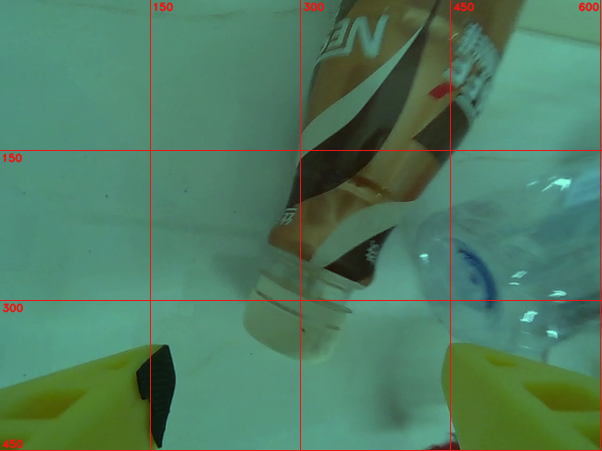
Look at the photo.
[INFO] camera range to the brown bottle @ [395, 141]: 10 centimetres.
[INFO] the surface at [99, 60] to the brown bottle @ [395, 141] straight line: 11 centimetres.
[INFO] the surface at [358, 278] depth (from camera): 11 centimetres.
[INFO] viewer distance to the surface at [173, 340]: 13 centimetres.
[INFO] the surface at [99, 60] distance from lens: 14 centimetres.
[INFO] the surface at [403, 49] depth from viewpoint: 10 centimetres.
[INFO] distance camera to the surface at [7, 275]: 12 centimetres.
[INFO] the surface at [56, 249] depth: 12 centimetres.
